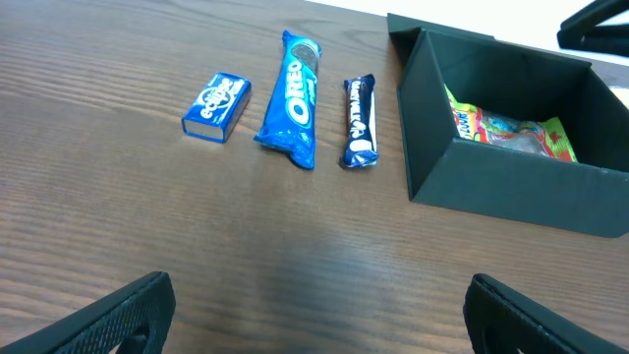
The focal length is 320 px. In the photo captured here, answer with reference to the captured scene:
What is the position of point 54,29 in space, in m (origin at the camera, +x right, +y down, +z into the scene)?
(-0.304, -0.170, 0.365)

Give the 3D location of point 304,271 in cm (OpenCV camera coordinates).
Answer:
(-1.0, 6.7, 22.7)

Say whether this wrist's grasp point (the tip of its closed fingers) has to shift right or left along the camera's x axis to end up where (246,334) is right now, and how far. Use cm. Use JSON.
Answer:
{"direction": "left", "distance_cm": 4.3}

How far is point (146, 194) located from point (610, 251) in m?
0.404

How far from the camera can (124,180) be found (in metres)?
0.251

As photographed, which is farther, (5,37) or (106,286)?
(5,37)

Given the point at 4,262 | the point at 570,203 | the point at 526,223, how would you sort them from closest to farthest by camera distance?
the point at 4,262, the point at 570,203, the point at 526,223

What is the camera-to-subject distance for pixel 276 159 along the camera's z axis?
29.2cm

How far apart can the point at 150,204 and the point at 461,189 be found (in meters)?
0.249

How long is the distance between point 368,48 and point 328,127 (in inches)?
7.72

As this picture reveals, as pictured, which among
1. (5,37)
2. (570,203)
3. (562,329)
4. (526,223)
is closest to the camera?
(562,329)

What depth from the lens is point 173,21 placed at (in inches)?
16.61

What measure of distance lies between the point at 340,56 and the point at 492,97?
202 millimetres

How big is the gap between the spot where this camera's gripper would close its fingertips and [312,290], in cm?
13.1

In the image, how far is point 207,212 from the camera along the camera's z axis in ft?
0.801

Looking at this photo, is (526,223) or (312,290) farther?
(526,223)

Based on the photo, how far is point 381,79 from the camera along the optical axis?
0.412 meters

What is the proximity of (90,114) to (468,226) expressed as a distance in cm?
35.4

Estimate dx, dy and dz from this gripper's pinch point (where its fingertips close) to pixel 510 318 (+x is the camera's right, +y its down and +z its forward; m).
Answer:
(0.046, -0.001, -0.022)

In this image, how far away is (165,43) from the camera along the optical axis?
0.384 metres

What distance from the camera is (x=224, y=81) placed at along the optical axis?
31.4 cm

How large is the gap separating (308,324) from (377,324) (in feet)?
0.154

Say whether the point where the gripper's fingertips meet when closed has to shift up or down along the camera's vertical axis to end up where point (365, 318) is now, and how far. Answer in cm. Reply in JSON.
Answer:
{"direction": "down", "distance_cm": 6.0}

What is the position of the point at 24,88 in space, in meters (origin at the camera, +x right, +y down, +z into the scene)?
(-0.276, -0.083, 0.297)

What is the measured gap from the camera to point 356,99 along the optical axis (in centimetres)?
32.8

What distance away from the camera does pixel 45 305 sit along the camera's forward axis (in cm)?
18.7

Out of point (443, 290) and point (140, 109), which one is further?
point (140, 109)
